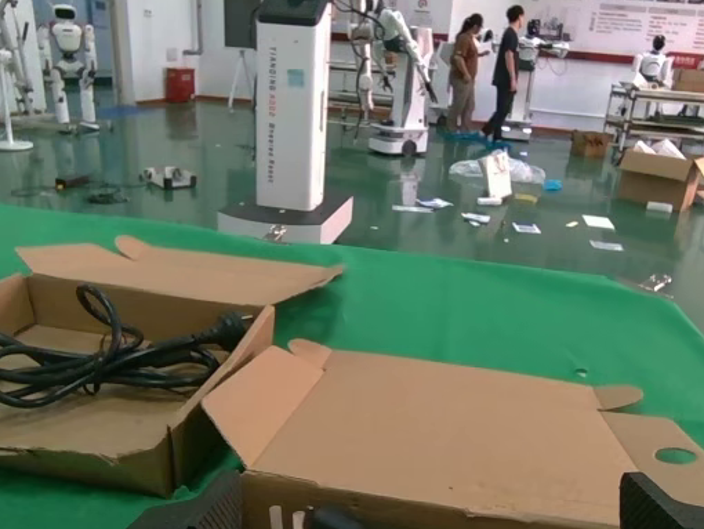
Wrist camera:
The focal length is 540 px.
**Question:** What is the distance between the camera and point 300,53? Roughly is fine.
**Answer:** about 2.4 m

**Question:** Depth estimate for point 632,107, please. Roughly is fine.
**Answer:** about 5.6 m

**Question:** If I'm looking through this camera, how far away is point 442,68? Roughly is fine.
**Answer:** about 6.3 m

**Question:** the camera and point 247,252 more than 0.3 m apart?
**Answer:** yep

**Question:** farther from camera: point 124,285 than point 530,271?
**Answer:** nope

